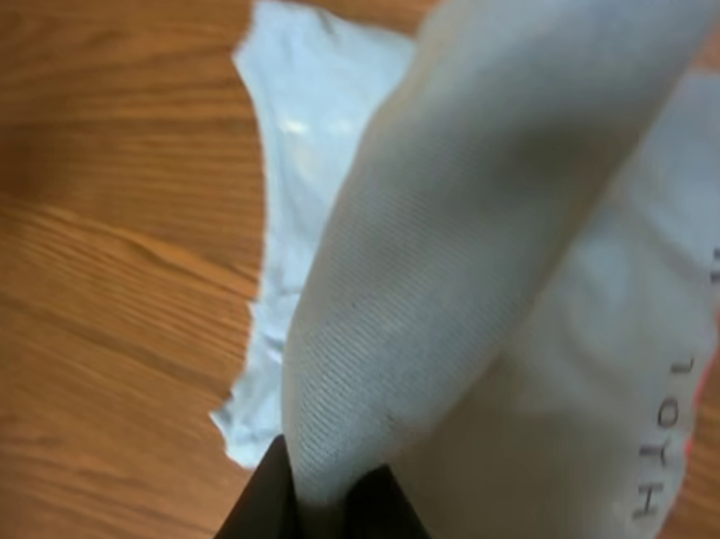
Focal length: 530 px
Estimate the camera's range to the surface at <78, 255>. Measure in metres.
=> 0.337 metres
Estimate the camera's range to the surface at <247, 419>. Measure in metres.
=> 0.308 metres
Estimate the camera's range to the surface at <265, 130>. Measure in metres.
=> 0.278 metres
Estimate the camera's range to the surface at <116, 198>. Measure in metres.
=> 0.322 metres
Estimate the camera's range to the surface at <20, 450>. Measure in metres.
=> 0.379 metres
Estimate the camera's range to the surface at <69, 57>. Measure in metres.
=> 0.320 metres
